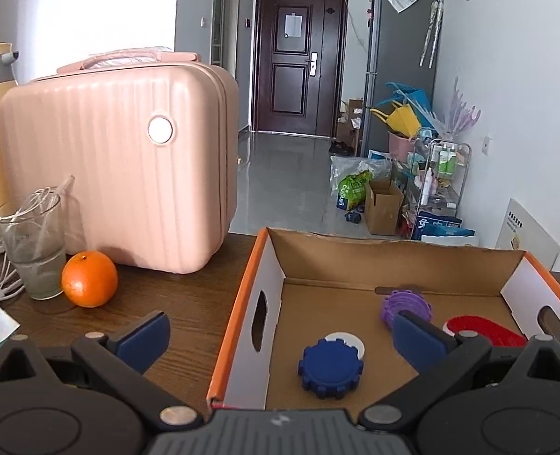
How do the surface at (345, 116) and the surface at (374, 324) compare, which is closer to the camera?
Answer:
the surface at (374, 324)
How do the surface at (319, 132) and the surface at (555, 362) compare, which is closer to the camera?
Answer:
the surface at (555, 362)
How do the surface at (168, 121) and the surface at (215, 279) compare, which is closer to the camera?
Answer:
the surface at (168, 121)
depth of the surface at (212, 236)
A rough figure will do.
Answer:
37 cm
